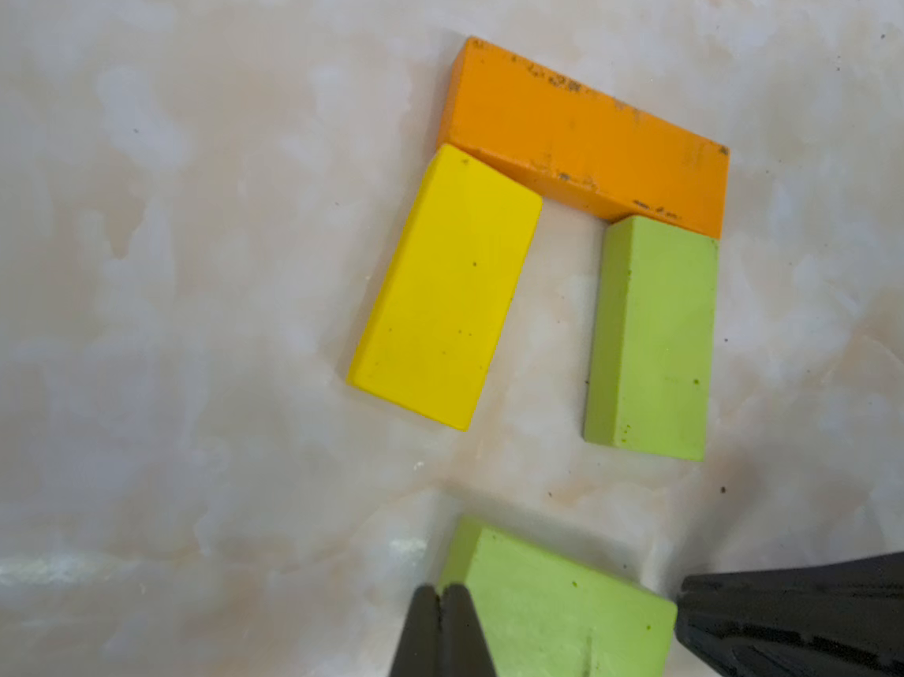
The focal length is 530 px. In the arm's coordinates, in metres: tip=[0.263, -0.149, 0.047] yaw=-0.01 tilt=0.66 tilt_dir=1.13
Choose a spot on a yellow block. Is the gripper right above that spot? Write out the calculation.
Yellow block: pixel (447, 291)
Where the gripper would land: (396, 555)
Error right in the image ≈ 0.008 m
Error up in the image ≈ 0.060 m
Image right, in the arm's axes = (cos(yaw), sin(yaw)) = (cos(-0.01), sin(-0.01)) = (1.000, -0.010)
Image up, in the arm's axes = (-sin(yaw), cos(yaw)) = (0.010, 1.000)
Move = error right × image right + error up × image up = 0.008 × (1.000, -0.010) + 0.060 × (0.010, 1.000) = (0.009, 0.060) m
Goal = tip + move = (0.263, -0.149) + (0.009, 0.060) = (0.272, -0.089) m
Distance to move = √(0.009² + 0.060²) = 0.061 m
Lined up (within 0.02 m)? 0.061 ≥ 0.02, so no
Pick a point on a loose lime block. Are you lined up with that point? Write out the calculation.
Loose lime block: pixel (562, 626)
Where the gripper would land: (396, 555)
Error right in the image ≈ 0.037 m
Error up in the image ≈ -0.015 m
Image right, in the arm's axes = (cos(yaw), sin(yaw)) = (cos(-0.01), sin(-0.01)) = (1.000, -0.010)
Image up, in the arm's axes = (-sin(yaw), cos(yaw)) = (0.010, 1.000)
Move = error right × image right + error up × image up = 0.037 × (1.000, -0.010) + (-0.015) × (0.010, 1.000) = (0.037, -0.015) m
Goal = tip + move = (0.263, -0.149) + (0.037, -0.015) = (0.300, -0.164) m
Distance to move = √(0.037² + (-0.015)²) = 0.040 m
Lined up (within 0.02 m)? 0.040 ≥ 0.02, so no
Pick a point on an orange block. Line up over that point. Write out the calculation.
Orange block: pixel (587, 135)
Where the gripper would land: (396, 555)
Error right in the image ≈ 0.048 m
Error up in the image ≈ 0.102 m
Image right, in the arm's axes = (cos(yaw), sin(yaw)) = (cos(-0.01), sin(-0.01)) = (1.000, -0.010)
Image up, in the arm's axes = (-sin(yaw), cos(yaw)) = (0.010, 1.000)
Move = error right × image right + error up × image up = 0.048 × (1.000, -0.010) + 0.102 × (0.010, 1.000) = (0.049, 0.102) m
Goal = tip + move = (0.263, -0.149) + (0.049, 0.102) = (0.312, -0.047) m
Distance to move = √(0.049² + 0.102²) = 0.113 m
Already lined up (within 0.02 m)? 0.113 ≥ 0.02, so no
